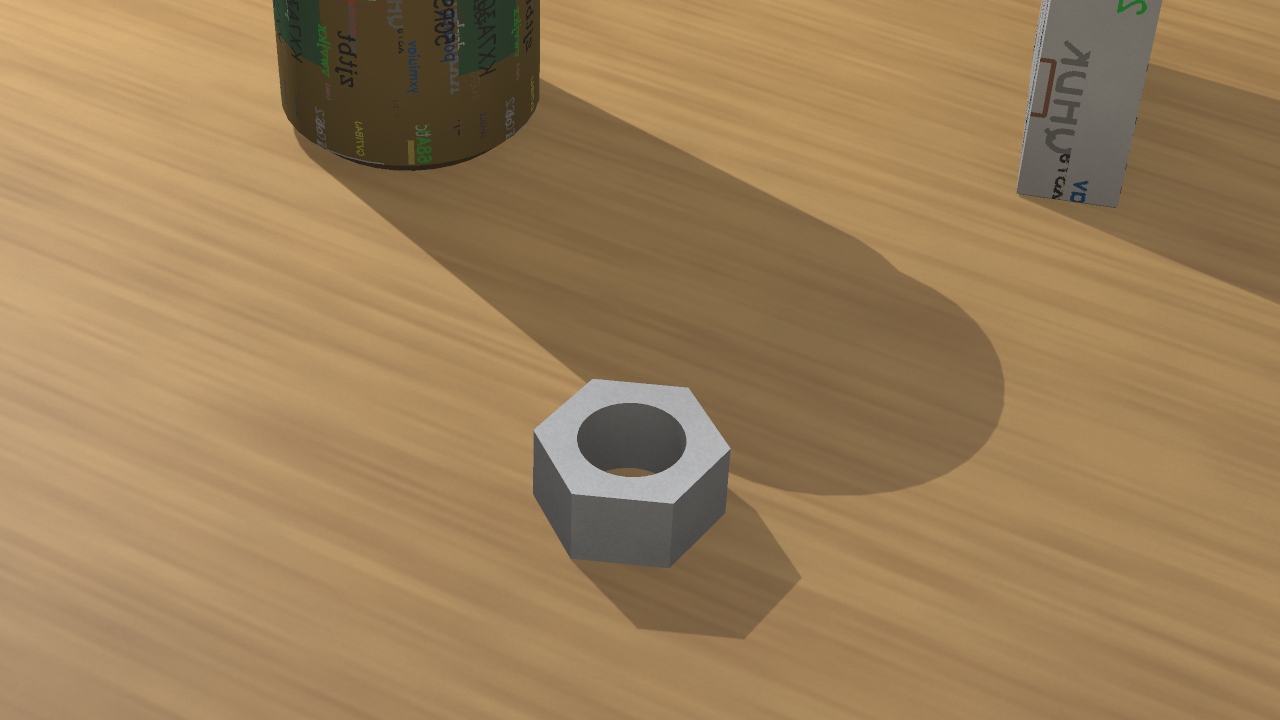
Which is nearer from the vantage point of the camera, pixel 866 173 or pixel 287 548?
pixel 287 548

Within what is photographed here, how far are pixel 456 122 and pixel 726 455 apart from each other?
14.6 cm

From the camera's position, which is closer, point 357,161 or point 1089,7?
point 1089,7

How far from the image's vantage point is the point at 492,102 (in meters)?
0.59

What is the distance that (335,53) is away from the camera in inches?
22.63

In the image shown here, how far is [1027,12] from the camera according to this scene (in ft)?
2.22

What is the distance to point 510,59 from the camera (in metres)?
0.59

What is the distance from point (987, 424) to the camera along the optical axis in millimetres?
531

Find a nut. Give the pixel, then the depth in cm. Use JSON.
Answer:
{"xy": [637, 441], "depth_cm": 51.0}

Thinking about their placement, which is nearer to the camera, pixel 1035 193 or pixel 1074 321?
pixel 1074 321

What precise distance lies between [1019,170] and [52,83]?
0.27 m

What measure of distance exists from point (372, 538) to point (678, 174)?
159 mm

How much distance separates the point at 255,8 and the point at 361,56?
0.340 ft

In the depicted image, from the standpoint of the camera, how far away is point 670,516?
480mm

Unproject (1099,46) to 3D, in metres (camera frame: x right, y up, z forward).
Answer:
(0.119, 0.081, 0.568)

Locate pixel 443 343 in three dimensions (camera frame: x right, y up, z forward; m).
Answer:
(-0.049, 0.004, 0.547)

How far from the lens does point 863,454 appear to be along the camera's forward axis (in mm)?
522

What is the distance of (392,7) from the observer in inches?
22.10
